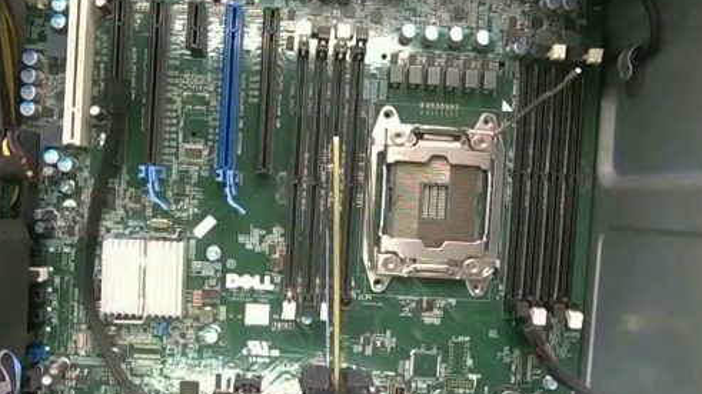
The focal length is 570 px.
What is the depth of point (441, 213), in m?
0.314
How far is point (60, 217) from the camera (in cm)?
31.2
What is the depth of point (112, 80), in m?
0.286
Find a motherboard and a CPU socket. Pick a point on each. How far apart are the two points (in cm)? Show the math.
Motherboard: at (260, 50), depth ≈ 31.1 cm
CPU socket: at (436, 179), depth ≈ 31.3 cm
Offset across the image ≈ 12.1 cm
Depth offset = 31.3 − 31.1 = 0.2 cm
Straight-line distance = √(offset across the image² + depth offset²) = √(12.1² + 0.2²) = 12.1 cm
